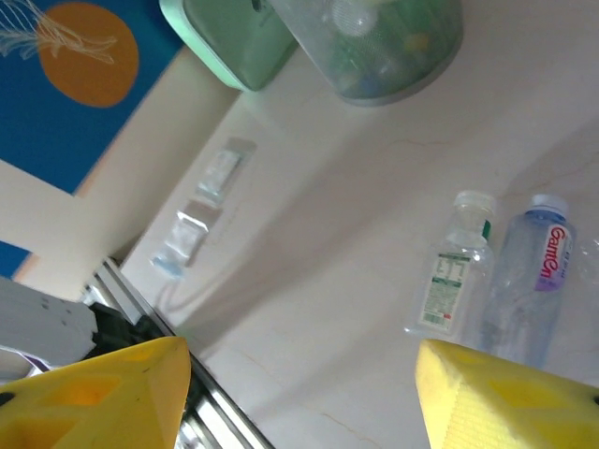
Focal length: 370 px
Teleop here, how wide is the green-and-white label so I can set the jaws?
1.1 inches
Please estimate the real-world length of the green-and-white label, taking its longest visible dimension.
2.8 inches
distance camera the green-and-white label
13.3 inches
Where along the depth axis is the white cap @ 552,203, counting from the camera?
13.2 inches
